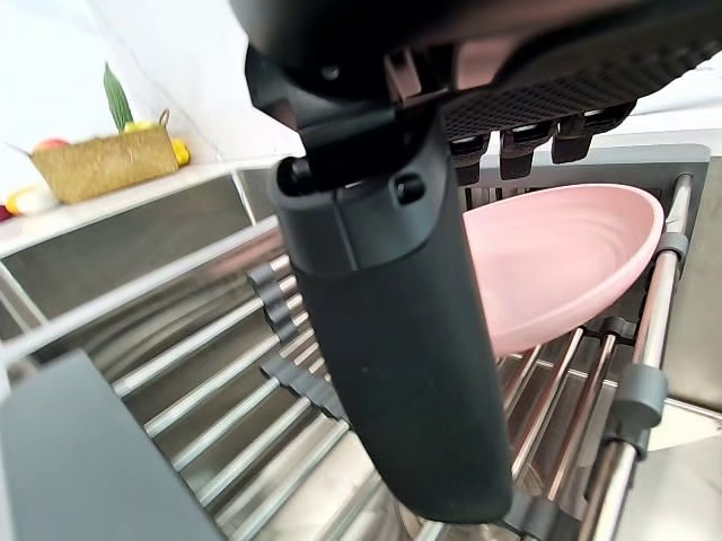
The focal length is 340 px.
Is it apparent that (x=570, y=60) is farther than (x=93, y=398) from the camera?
No

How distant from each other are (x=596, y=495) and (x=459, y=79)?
9.4 cm

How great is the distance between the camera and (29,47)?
2.487 ft

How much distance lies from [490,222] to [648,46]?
258mm

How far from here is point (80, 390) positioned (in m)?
0.14

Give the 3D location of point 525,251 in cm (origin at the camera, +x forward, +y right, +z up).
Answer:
(25.8, 11.9, 1.7)

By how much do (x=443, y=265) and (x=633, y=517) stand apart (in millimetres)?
290

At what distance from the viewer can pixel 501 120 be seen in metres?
0.07

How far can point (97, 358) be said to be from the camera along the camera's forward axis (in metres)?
0.17

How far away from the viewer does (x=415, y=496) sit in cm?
6.8

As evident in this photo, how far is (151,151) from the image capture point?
0.69 m

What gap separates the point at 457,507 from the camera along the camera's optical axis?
6.8 cm

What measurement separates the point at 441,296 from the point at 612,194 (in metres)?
0.24

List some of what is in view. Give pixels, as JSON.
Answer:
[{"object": "plate", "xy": [563, 258]}]

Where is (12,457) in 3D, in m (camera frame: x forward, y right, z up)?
(0.124, -0.135, -0.069)

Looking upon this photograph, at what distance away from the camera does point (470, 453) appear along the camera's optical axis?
6.2 cm

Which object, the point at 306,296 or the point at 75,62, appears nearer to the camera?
the point at 306,296

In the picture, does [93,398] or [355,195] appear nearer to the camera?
[355,195]
